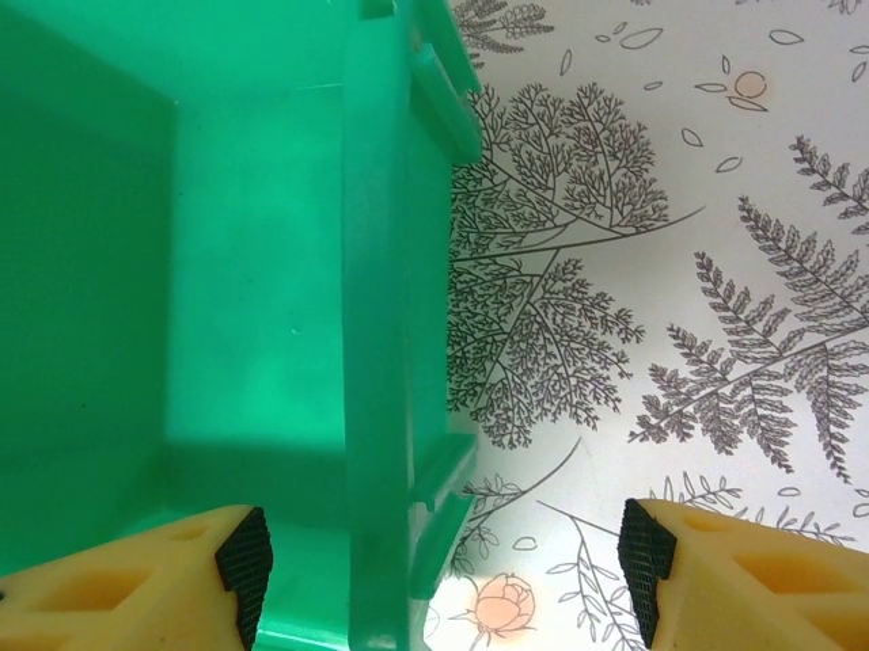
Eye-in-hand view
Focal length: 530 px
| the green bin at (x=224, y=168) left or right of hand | left |
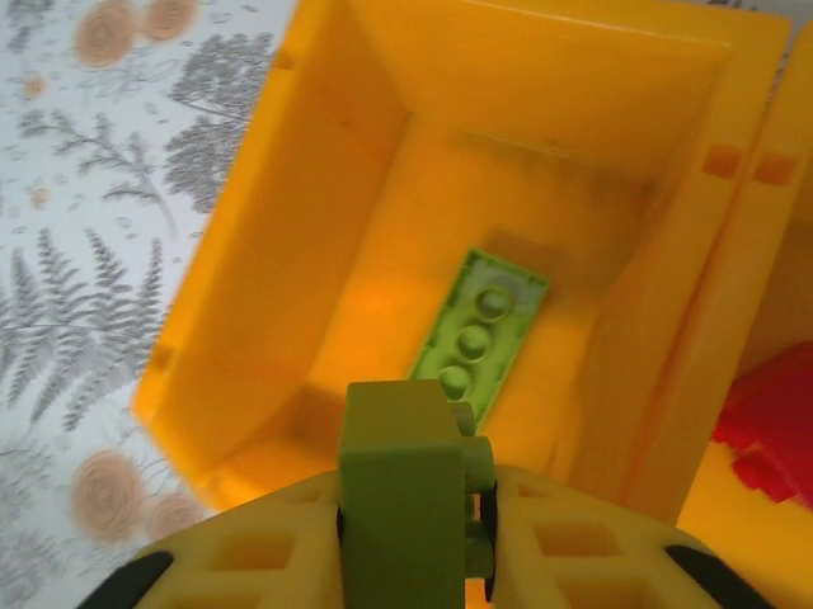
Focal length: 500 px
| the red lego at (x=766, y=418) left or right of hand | right |
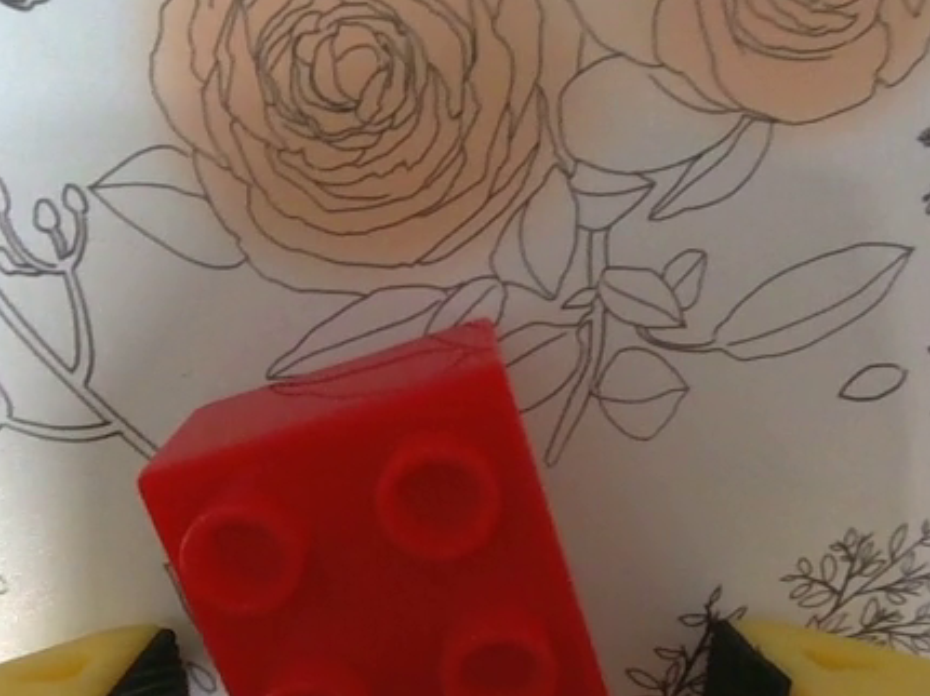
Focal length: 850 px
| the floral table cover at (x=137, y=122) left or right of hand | left |
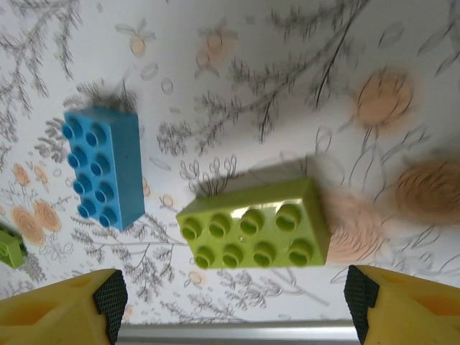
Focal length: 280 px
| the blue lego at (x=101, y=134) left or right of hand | left |
